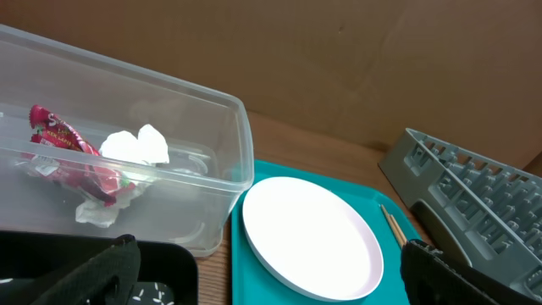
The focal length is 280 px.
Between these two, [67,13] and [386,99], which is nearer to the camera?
[67,13]

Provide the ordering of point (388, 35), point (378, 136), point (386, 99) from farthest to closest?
1. point (378, 136)
2. point (386, 99)
3. point (388, 35)

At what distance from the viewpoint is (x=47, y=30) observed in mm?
480

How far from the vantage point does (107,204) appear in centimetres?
21.6

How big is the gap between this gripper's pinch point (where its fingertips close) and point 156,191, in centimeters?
14.8

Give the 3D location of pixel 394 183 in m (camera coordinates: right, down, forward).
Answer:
(0.261, 0.064, 0.584)

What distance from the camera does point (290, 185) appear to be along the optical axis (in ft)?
1.313

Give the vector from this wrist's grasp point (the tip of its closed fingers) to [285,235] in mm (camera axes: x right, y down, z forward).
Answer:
(18, 65, 237)

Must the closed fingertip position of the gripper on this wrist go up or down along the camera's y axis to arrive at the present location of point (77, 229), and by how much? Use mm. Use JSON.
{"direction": "down", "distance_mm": 28}

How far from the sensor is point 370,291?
0.949 feet

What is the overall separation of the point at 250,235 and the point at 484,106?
71.9cm

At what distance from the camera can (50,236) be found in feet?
0.618

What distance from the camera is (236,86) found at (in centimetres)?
58.0

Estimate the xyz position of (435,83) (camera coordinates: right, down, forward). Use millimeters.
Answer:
(382, -163, 636)

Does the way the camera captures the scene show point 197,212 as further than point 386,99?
No

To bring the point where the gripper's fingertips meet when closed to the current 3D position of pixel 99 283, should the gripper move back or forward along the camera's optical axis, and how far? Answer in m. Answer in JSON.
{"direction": "back", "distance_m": 0.022}

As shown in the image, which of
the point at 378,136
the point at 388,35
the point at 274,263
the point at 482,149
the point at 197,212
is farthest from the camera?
the point at 482,149

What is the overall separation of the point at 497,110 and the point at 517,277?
0.527 meters

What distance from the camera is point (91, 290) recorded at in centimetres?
7.1

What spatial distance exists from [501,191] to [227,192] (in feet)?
2.126

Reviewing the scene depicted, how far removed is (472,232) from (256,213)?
0.329 meters

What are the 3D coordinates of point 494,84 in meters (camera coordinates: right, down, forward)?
(0.538, -0.167, 0.656)

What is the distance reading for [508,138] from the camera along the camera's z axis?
761 millimetres

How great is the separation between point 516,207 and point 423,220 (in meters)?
0.245

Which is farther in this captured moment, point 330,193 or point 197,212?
point 330,193

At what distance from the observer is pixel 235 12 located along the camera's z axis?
500 mm

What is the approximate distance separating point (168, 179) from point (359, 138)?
57.9cm
